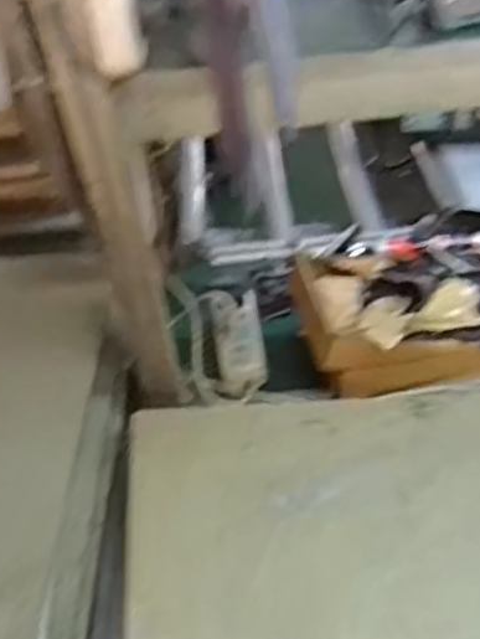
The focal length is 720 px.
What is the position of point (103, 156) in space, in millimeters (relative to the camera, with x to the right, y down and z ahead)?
(-121, -142, 671)

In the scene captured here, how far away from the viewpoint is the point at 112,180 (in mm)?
687

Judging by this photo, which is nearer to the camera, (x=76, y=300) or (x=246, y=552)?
(x=246, y=552)

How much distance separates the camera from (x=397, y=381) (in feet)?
2.856

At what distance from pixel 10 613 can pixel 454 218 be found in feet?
2.612

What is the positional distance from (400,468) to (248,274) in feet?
1.355

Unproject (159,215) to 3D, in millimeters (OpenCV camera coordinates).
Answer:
(-112, -142, 1040)

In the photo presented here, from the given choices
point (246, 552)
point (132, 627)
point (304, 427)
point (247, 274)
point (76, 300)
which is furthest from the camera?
point (247, 274)

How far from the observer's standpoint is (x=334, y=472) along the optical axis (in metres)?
0.731

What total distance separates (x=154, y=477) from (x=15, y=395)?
0.580ft

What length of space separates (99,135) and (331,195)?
897 mm

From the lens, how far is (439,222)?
108.0cm

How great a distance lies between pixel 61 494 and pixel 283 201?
0.782 m

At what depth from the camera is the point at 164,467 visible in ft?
2.421

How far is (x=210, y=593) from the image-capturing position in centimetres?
62.0

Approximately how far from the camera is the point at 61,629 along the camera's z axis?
24.24 inches

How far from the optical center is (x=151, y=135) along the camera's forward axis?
0.681 meters

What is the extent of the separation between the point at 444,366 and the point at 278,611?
1.267 ft

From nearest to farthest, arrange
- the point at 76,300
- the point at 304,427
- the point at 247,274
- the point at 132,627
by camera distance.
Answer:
the point at 132,627 < the point at 304,427 < the point at 76,300 < the point at 247,274

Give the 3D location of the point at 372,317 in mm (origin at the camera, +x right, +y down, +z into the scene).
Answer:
(155, -1, 846)

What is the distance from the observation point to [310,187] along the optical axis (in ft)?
4.967

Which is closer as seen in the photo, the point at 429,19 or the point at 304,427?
the point at 429,19
